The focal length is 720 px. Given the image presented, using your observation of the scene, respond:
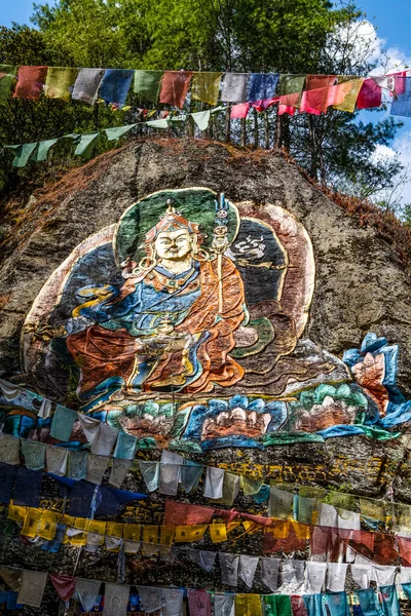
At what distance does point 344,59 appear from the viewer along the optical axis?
1909 cm

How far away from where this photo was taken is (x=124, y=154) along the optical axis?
14133mm

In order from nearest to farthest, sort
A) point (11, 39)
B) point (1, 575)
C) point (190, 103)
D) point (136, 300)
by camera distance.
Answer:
point (1, 575) → point (136, 300) → point (11, 39) → point (190, 103)

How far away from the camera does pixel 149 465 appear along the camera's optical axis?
7.71 metres

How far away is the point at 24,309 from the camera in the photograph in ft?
39.6

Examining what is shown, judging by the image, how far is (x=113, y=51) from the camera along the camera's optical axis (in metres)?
20.1

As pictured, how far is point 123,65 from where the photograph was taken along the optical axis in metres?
20.8

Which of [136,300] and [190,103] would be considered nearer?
[136,300]

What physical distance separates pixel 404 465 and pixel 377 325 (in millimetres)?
2209

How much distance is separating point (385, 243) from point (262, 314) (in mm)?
2417

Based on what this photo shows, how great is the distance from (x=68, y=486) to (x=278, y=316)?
4.40 metres

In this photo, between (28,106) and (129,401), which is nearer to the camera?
(129,401)

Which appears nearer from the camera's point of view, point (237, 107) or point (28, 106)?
point (237, 107)

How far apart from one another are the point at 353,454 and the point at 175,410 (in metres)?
2.62

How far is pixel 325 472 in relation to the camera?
31.3 feet

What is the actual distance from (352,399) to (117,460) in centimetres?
384

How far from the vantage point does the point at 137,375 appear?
11188 millimetres

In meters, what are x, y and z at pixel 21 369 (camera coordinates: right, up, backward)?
(-2.89, -0.96, -11.34)

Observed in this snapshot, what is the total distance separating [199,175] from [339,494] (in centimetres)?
676

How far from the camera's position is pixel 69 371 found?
37.3 feet

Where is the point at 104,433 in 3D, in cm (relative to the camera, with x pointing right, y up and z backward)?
(-106, -132, -760)

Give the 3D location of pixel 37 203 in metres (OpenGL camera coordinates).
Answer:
(-3.32, 2.06, -14.31)

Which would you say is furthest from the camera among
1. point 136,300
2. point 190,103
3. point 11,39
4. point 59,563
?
point 190,103
